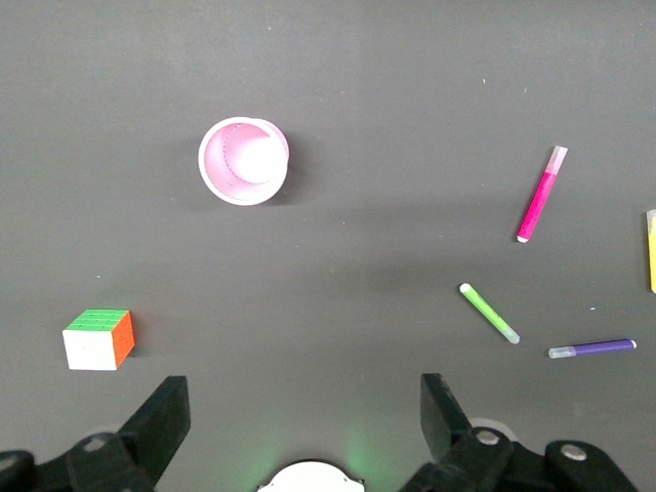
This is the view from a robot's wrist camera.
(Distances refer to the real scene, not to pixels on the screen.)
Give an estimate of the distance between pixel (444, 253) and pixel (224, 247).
0.305 m
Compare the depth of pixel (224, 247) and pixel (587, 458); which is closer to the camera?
pixel (587, 458)
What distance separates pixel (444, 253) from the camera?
0.559 m
